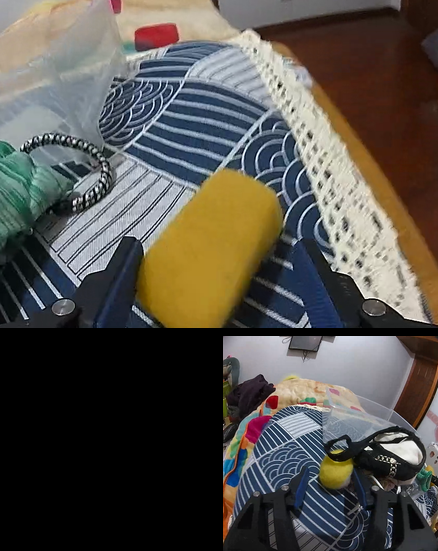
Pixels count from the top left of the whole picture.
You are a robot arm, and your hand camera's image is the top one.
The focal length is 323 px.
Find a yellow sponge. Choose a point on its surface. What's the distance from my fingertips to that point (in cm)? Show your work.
Where the fingertips would meet: at (218, 257), depth ≈ 12.9 cm
Yellow sponge: at (213, 255), depth ≈ 11.0 cm
Ahead = object depth - fingertip depth = 11.0 - 12.9 = -1.9 cm
Right of the fingertips ≈ -0.2 cm
Down from the fingertips ≈ -0.6 cm
Total distance = √(ahead² + right² + down²) = √((-1.9)² + (-0.2)² + (-0.6)²) = 2.0 cm
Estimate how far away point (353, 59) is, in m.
1.437
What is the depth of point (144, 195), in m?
0.167
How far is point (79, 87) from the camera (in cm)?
18.4
